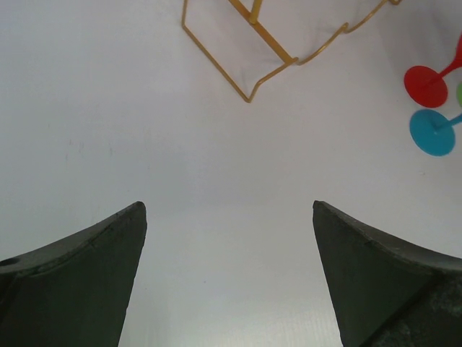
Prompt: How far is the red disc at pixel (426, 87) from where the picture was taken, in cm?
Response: 43.2 cm.

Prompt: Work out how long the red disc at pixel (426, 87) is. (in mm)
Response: 74 mm.

